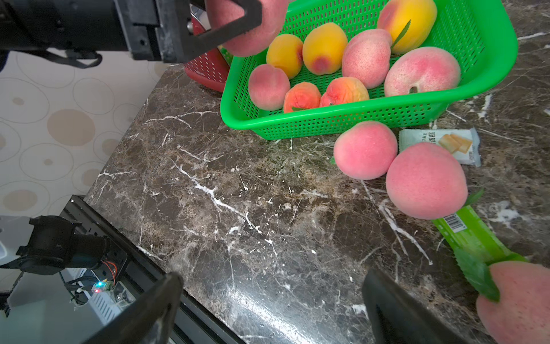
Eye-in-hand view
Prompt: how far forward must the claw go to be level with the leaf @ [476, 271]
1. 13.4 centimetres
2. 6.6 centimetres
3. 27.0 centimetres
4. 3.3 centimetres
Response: 2

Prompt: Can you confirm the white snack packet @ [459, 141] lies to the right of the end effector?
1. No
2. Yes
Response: 2

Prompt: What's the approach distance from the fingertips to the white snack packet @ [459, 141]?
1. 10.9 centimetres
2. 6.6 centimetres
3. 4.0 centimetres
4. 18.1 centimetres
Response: 4

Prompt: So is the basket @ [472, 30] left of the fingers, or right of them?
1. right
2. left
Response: 1

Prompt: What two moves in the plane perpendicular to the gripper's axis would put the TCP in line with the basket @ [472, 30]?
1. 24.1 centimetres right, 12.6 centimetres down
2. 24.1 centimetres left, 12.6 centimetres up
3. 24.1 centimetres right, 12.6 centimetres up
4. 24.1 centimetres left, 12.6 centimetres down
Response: 3

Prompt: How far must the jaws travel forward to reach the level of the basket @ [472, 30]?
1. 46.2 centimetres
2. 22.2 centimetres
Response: 2

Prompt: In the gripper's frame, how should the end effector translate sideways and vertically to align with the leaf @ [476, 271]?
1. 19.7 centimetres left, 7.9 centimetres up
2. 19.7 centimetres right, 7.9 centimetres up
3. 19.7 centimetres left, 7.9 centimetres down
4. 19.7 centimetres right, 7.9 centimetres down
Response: 4

